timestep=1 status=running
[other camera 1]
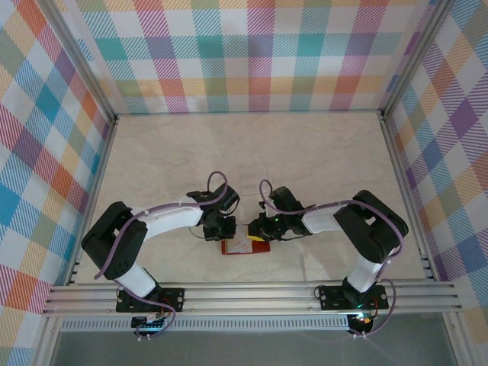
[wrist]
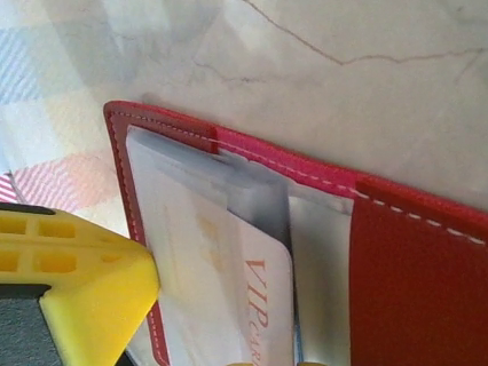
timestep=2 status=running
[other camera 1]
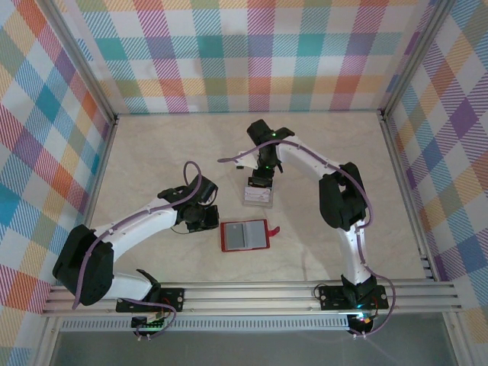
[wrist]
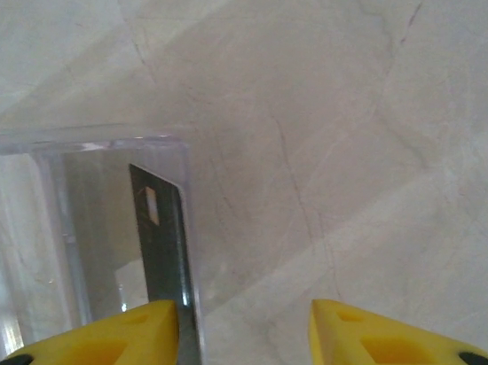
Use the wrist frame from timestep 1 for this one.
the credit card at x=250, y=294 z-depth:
8.9 cm.
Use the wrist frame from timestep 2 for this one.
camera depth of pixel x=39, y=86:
13.0 cm.
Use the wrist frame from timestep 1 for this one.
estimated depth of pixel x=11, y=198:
62.3 cm.
